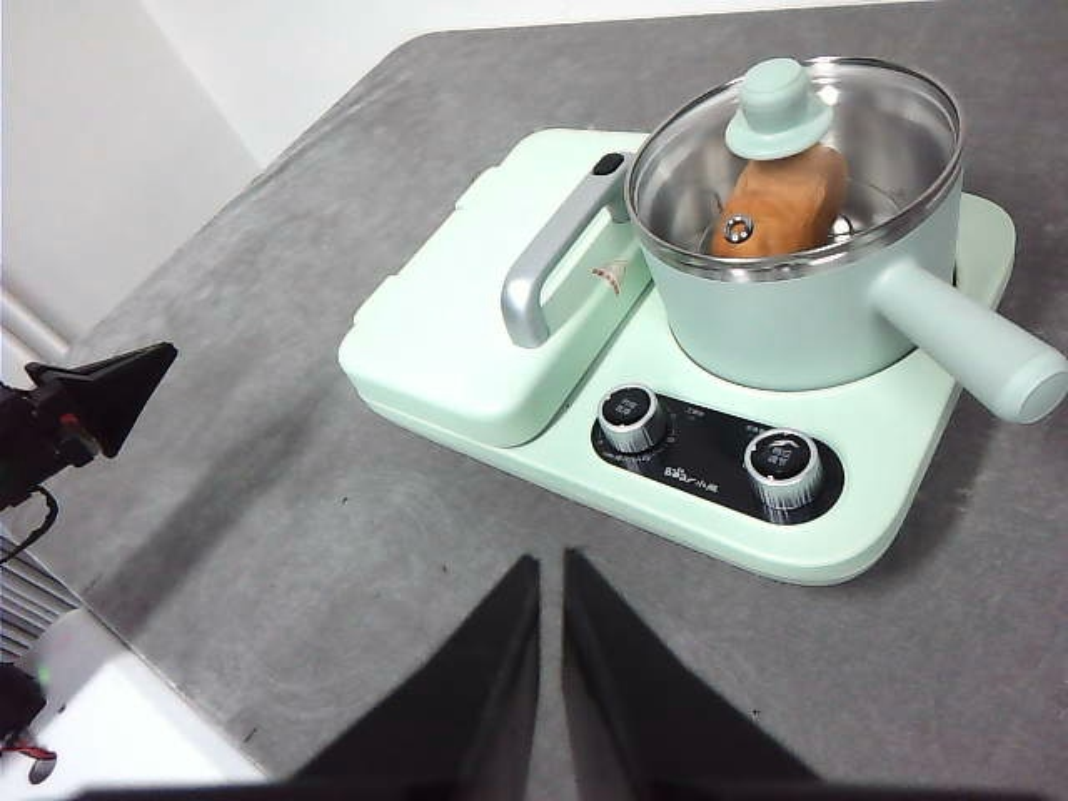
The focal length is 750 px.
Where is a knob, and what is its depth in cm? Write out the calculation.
Position in the image: (631, 418)
Edges: (616, 387), (646, 447)
Apparent size = √((646 - 616)² + (447 - 387)²) = 67 px
Actual size ≈ 3.6 cm
Depth = focal length × actual size / apparent size = 750 × 3.6 / 67 = 40.3 cm
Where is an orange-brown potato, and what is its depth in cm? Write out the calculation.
Position in the image: (791, 199)
Edges: (721, 215), (845, 190)
Apparent size = √((845 - 721)² + (215 - 190)²) = 126 px
Actual size ≈ 6.3 cm
Depth = focal length × actual size / apparent size = 750 × 6.3 / 126 = 37.5 cm
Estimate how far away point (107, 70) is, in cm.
136.2
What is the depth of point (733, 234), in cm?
36.2
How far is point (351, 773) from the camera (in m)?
0.067
